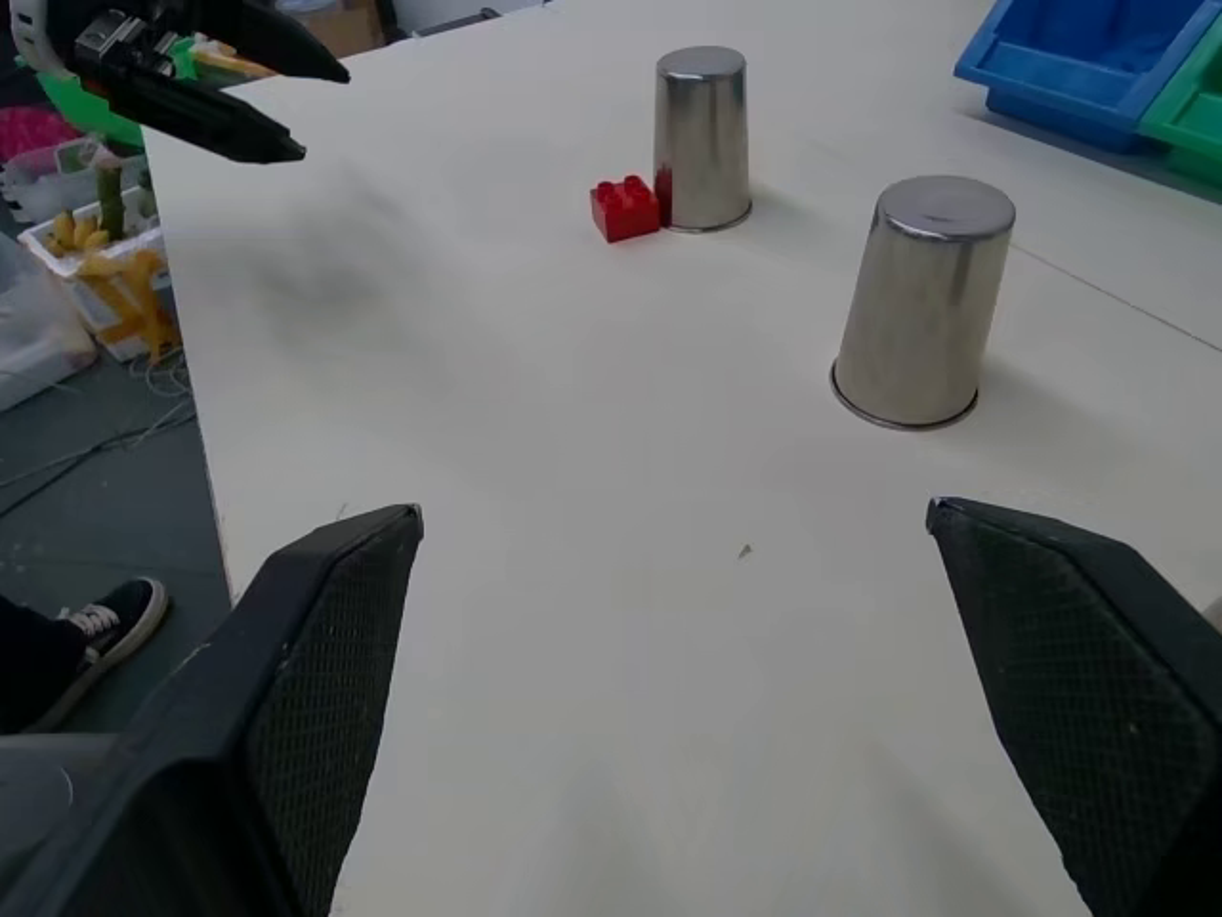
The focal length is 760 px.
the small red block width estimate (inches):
1.4
